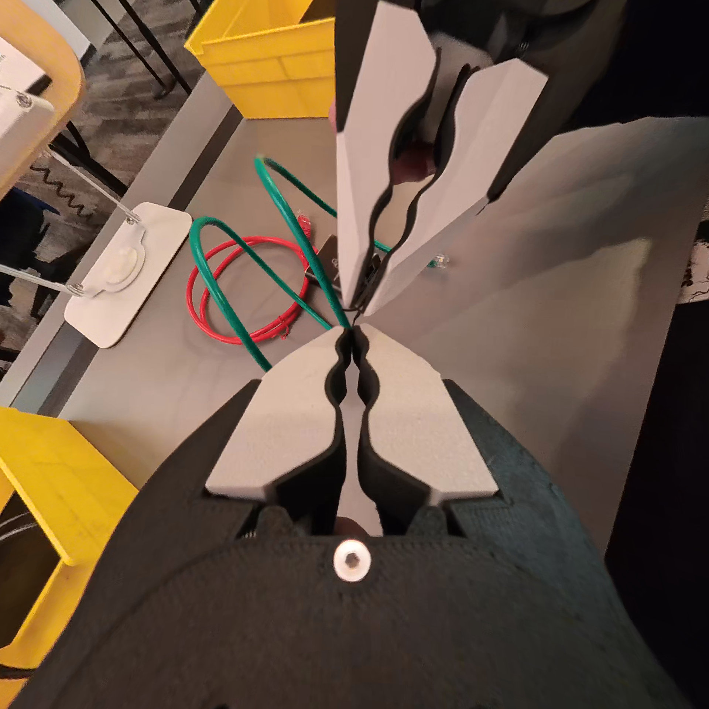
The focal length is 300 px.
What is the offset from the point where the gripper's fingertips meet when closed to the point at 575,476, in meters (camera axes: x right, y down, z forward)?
(0.147, 0.092, 0.056)

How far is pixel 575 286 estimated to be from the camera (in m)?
0.235

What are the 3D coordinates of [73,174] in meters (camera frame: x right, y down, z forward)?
(-2.310, -1.482, 2.444)

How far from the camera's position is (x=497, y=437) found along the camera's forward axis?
7.5 centimetres

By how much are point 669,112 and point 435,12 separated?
0.716 ft

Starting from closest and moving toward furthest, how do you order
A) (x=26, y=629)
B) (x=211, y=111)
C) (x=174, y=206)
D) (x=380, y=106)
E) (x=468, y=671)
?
(x=468, y=671), (x=380, y=106), (x=26, y=629), (x=174, y=206), (x=211, y=111)

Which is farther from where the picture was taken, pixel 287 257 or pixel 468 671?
pixel 287 257

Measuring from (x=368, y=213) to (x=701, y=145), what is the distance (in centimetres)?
31.7

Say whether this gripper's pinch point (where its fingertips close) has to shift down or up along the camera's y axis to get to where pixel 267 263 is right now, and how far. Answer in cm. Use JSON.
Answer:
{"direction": "up", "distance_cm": 9.9}

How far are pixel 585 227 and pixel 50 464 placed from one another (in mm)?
519

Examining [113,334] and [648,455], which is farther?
[113,334]

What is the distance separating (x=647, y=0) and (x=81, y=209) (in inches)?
119.41

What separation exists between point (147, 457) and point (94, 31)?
5394 mm

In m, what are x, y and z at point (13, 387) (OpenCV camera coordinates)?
(-0.522, 0.051, 0.456)

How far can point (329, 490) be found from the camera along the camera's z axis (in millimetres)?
73

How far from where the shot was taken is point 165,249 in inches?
16.84

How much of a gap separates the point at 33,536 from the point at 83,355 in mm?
227

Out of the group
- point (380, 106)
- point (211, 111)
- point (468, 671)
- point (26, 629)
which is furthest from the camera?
point (211, 111)

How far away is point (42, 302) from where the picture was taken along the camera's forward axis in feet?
5.638

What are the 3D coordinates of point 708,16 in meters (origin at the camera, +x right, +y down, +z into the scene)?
(0.192, -0.184, 0.162)

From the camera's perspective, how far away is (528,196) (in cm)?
27.2

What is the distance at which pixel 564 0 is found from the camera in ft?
0.307

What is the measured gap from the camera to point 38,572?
0.307 m

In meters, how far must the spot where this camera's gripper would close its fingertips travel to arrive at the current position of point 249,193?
0.372

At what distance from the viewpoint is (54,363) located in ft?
1.443

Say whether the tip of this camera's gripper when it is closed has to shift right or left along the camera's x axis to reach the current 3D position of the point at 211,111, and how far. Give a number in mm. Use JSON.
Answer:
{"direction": "left", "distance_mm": 251}

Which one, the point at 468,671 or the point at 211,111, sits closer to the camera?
the point at 468,671
